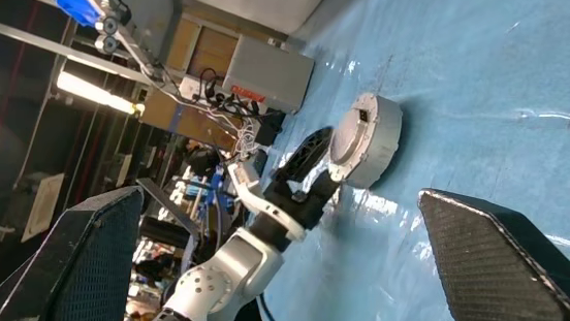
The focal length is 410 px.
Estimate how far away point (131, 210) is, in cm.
9.3
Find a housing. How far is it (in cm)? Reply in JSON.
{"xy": [363, 136], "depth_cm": 36.7}
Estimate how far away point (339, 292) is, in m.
0.39
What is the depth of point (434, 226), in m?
0.10
